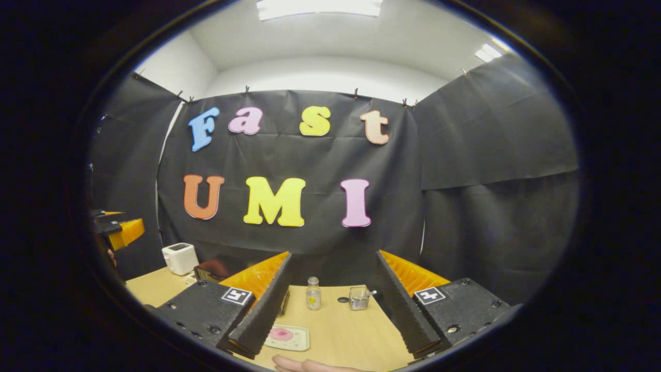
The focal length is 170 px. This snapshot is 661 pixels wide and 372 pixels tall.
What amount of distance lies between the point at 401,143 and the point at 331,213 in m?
0.70

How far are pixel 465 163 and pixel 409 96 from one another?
2.917 feet

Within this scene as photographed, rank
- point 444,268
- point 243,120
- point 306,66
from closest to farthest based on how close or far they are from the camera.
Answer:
point 444,268
point 243,120
point 306,66

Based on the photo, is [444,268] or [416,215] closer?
[444,268]

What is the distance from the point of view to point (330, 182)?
93.1 centimetres

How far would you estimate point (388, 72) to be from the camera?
112.6cm

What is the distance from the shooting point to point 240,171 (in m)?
0.87

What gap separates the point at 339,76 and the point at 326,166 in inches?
37.00

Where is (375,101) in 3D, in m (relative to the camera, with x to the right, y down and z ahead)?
(0.329, -0.753, 1.041)

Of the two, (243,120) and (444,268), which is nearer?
(444,268)

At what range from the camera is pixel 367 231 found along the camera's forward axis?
0.92 m

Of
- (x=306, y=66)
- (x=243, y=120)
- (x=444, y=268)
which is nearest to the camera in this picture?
(x=444, y=268)

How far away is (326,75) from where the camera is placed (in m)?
1.07

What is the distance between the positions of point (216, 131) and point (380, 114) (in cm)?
113.7

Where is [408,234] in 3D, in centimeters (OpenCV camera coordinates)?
(48.3, 31.3, 92.5)

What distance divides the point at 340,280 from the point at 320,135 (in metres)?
1.01

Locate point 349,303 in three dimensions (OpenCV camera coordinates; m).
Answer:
(0.085, 0.592, 0.596)

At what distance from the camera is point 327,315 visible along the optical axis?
49.1 centimetres

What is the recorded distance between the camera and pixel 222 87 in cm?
89.5

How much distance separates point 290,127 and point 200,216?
85.2cm

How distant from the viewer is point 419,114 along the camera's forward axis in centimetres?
99.0

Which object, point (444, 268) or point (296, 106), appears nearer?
point (444, 268)

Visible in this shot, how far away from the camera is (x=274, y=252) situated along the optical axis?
84.1 centimetres
